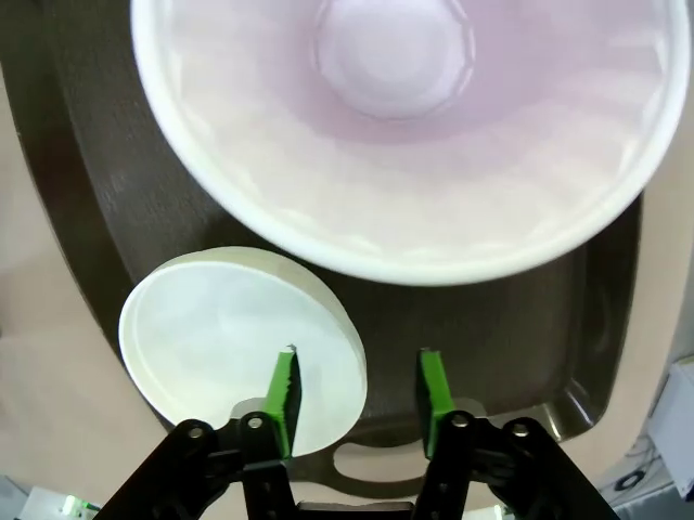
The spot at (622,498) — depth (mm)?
2035 millimeters
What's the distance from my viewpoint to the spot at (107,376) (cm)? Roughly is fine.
25 centimeters
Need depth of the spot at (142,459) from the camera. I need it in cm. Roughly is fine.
30 centimeters
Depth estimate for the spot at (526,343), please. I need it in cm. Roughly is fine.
21 centimeters
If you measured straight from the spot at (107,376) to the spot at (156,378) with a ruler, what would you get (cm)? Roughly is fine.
13 centimeters
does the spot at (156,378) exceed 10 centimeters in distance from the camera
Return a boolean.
true
